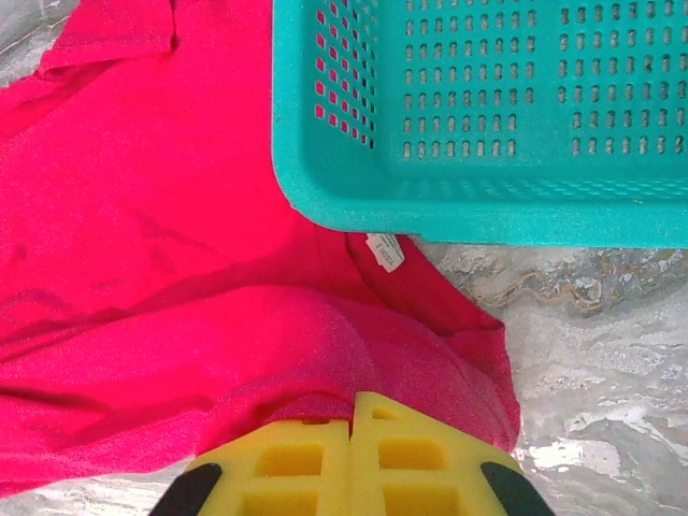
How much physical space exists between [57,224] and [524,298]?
337mm

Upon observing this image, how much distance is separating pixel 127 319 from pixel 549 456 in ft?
0.959

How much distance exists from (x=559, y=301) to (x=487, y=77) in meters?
0.143

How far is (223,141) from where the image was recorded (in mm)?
288

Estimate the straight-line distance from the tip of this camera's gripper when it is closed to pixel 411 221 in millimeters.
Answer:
91

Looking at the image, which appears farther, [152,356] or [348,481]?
[152,356]

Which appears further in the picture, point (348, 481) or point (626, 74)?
point (626, 74)

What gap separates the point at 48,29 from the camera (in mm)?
314

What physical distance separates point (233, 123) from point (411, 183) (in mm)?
134

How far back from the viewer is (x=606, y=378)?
0.819 ft

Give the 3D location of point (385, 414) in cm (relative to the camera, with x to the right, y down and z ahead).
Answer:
(0.8, 3.0, 8.2)

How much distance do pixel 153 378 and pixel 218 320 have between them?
0.066 meters

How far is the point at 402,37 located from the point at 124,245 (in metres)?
0.240

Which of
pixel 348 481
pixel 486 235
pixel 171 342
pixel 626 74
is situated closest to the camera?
pixel 348 481

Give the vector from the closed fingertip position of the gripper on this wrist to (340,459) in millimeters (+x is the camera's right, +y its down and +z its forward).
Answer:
(-2, -4, -28)

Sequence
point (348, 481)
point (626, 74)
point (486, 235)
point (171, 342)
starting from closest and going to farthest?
point (348, 481) < point (486, 235) < point (626, 74) < point (171, 342)

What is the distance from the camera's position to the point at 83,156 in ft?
1.005

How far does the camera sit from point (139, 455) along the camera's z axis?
0.294 metres

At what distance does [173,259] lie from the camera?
0.300 meters

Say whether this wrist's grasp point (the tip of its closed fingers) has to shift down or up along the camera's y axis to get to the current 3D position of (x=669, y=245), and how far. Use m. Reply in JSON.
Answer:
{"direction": "up", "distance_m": 0.040}

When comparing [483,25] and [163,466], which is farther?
[163,466]

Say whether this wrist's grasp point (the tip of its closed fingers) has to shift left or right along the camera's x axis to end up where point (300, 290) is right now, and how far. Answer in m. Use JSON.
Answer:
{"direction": "left", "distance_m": 0.031}

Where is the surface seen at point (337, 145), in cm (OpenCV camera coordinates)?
(-0.4, -5.5, 20.3)

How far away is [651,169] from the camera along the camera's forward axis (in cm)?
23.9

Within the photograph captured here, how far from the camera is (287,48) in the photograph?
17.1cm

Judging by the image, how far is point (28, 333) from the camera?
319mm

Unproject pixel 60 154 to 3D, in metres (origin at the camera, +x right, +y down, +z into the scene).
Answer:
(-0.211, -0.077, 0.308)
